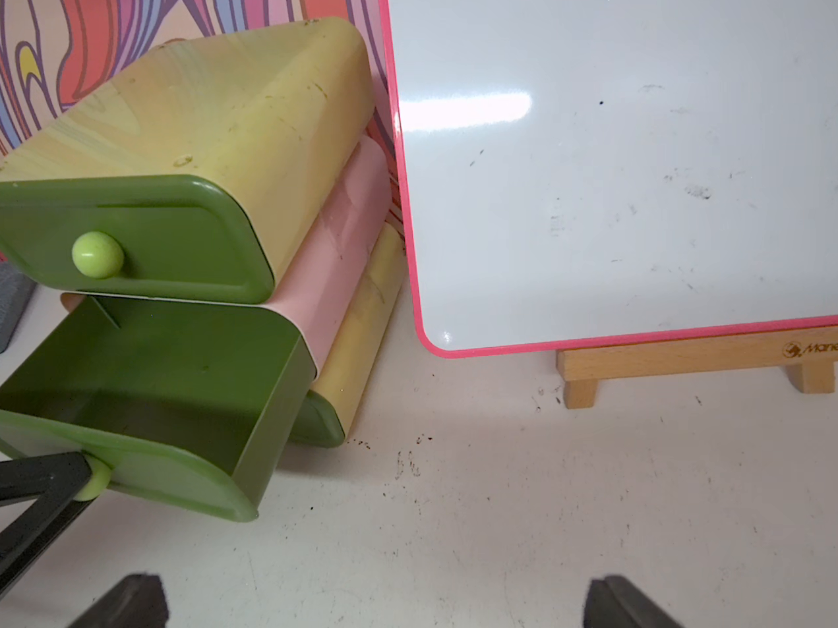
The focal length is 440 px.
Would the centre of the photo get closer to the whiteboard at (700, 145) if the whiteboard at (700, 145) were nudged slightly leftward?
yes
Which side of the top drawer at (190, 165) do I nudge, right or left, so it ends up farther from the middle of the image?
right
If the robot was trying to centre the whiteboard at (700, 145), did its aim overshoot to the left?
yes
